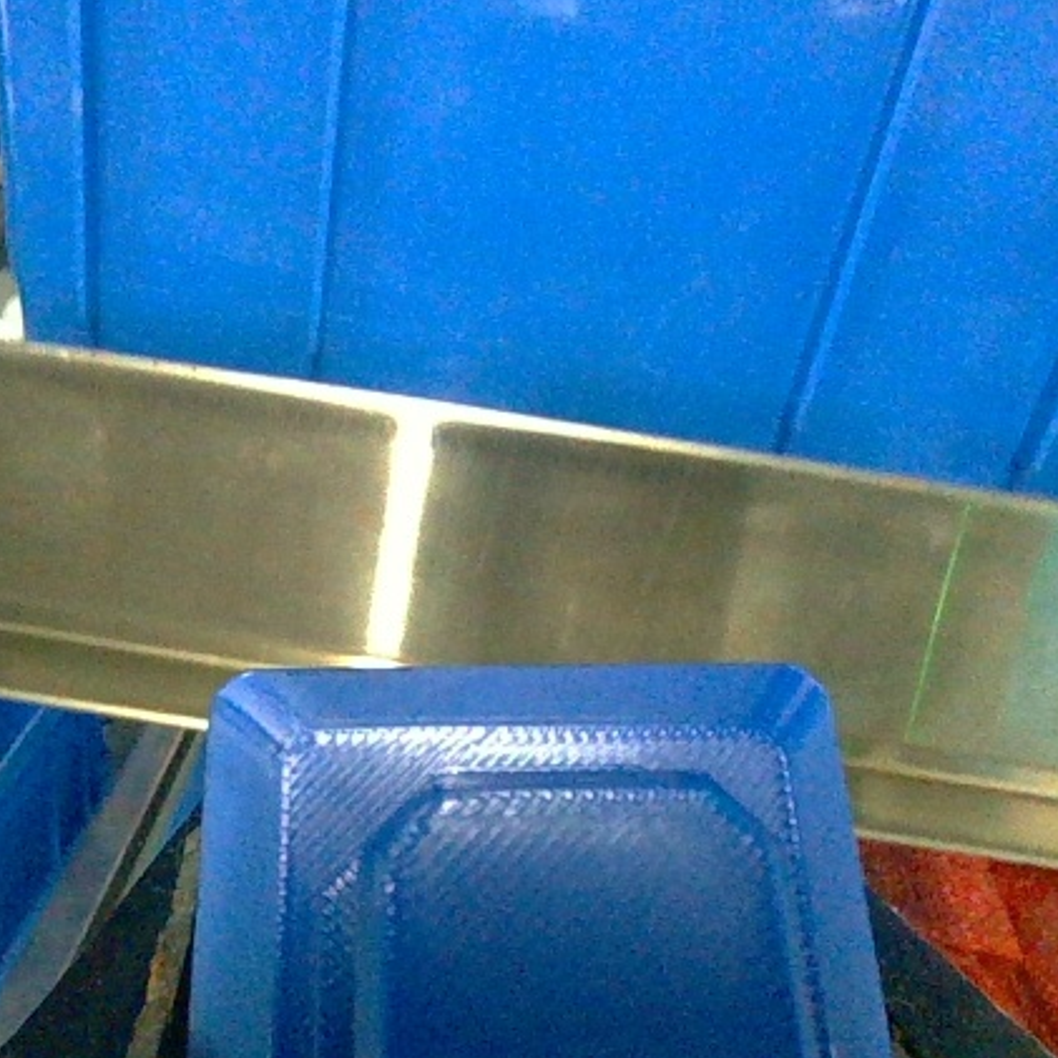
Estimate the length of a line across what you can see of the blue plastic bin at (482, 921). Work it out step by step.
Physical size ≈ 4.4 cm
Edges: (199, 921), (865, 921)
Size in the image = 865 - 199 = 666 px
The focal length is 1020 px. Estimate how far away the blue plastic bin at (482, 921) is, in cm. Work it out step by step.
Distance from the camera = focal length · physical size / size in the image = 1020 · 4.4 / 666 = 6.7 cm
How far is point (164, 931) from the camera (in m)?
0.076
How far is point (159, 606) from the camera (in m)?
0.264
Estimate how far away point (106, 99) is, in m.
0.255
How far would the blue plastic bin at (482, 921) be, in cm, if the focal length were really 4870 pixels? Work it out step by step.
Distance from the camera = focal length · physical size / size in the image = 4870 · 4.4 / 666 = 32.2 cm
